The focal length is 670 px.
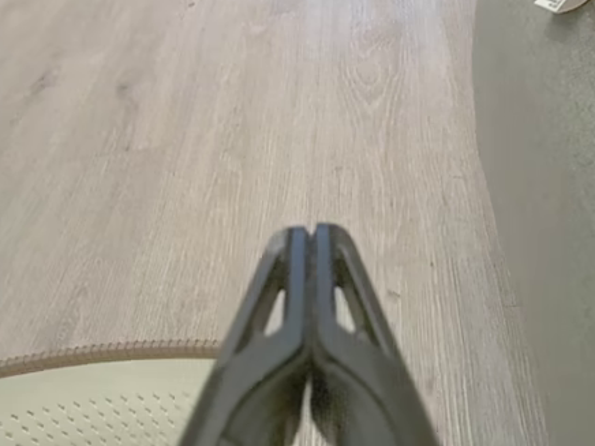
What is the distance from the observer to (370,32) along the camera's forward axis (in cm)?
100.6

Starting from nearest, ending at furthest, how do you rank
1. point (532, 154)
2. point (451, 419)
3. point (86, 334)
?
point (532, 154), point (451, 419), point (86, 334)

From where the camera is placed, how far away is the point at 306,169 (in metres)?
0.831

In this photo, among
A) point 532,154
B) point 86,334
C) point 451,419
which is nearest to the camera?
point 532,154

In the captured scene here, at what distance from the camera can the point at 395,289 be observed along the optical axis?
2.220 feet

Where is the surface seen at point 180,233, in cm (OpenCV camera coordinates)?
(-13.5, 1.3, 80.8)

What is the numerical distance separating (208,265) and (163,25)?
23.00 inches

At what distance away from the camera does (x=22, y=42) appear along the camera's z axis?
1.254m

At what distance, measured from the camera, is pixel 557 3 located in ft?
1.142

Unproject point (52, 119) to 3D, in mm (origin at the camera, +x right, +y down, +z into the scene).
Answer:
(-376, -159, 1045)

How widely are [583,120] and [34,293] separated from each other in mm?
658

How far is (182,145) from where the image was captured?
0.921m

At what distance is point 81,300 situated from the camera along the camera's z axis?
77.3cm

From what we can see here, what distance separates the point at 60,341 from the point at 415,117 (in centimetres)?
48.1

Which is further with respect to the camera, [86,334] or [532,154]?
[86,334]

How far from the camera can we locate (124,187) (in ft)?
2.922

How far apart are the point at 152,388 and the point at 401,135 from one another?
1.465ft

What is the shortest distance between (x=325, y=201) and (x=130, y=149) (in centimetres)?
31.8

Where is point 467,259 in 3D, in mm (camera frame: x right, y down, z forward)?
(168, 36, 684)

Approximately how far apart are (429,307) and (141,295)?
0.309m

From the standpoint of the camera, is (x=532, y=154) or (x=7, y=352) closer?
(x=532, y=154)

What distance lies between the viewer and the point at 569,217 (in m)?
0.314
